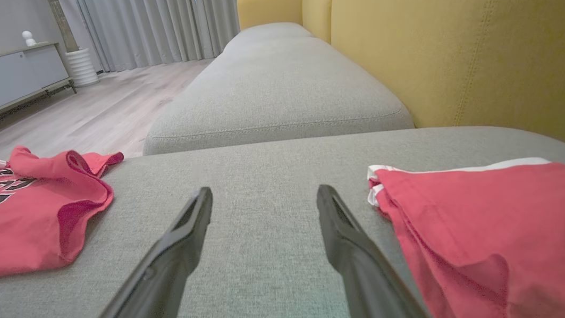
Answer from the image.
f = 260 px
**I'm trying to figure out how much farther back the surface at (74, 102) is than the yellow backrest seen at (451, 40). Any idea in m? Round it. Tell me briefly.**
Close to 1.74 m.

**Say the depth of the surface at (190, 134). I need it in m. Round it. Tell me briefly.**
About 0.50 m.

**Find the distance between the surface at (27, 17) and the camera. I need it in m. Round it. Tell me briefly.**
2.32 m, roughly.

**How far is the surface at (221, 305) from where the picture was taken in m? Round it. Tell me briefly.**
0.15 m from the camera.

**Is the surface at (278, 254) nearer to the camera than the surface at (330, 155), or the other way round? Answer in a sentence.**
I'd say the surface at (278, 254).

